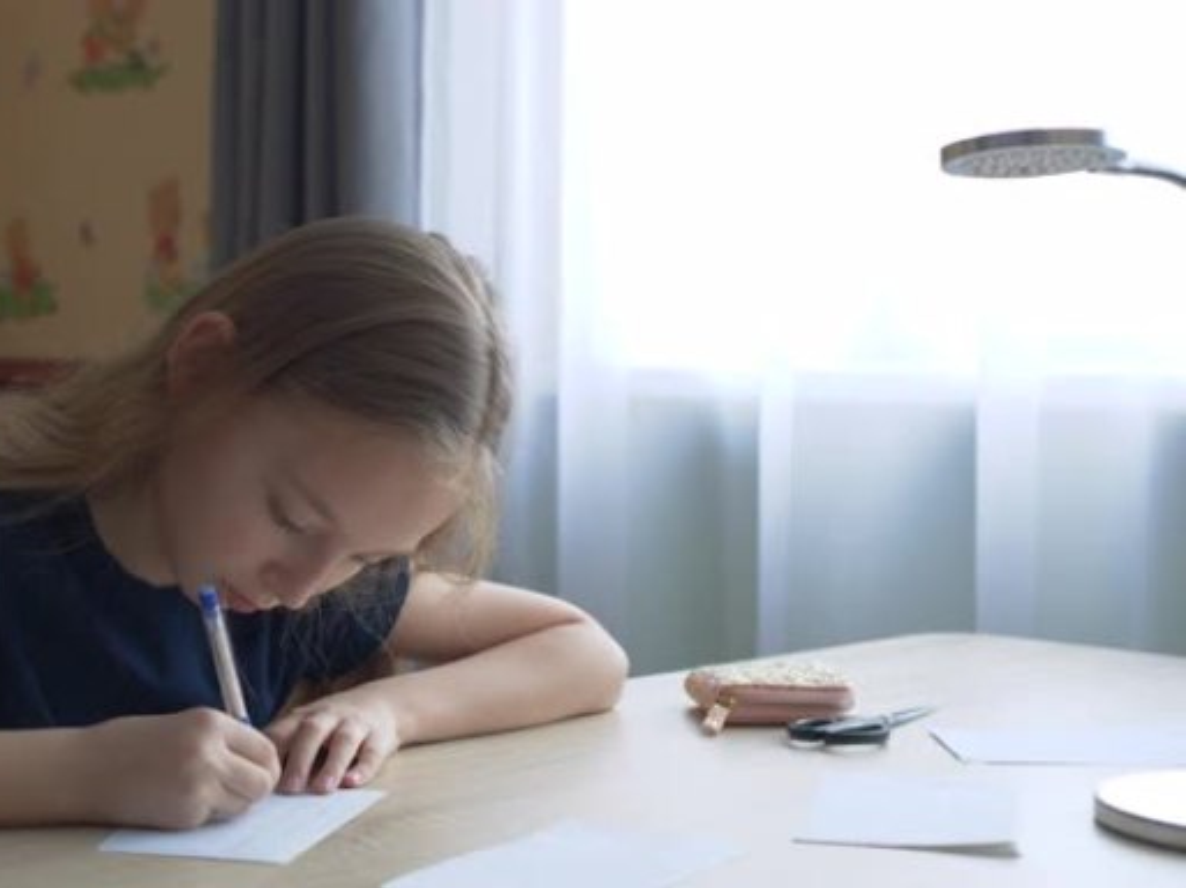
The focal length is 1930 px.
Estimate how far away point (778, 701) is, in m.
1.31
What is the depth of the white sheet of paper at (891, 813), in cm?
105.2
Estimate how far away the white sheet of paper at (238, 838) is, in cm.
100.8
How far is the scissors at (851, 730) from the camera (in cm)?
125.4
